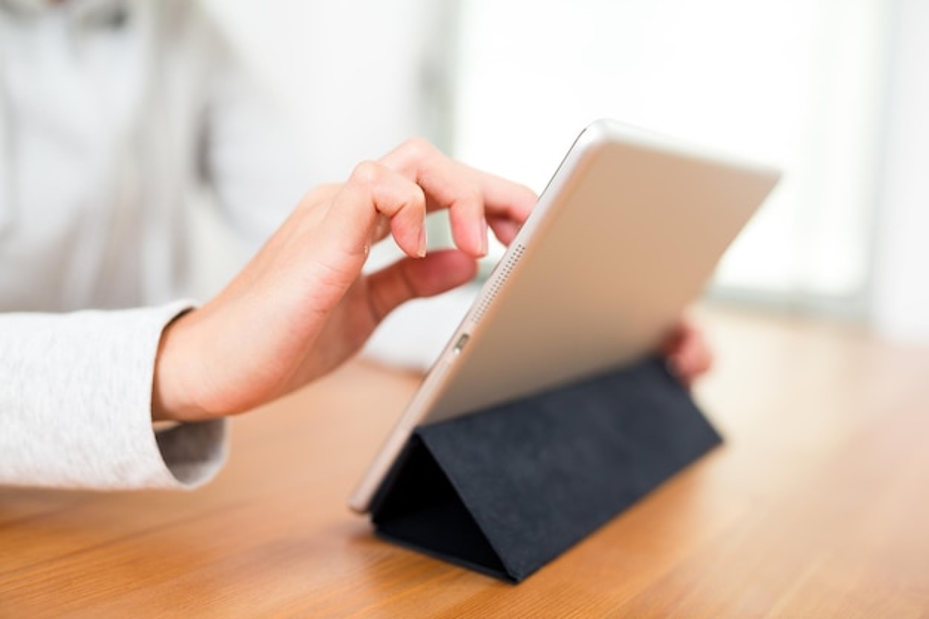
What depth would a depth sensor at the camera report for the folded tablet stand at (540, 469)? No need to be exact.
520 mm
What's the depth of the tablet at (586, 275) in this frame? No need to be exact.
519 mm
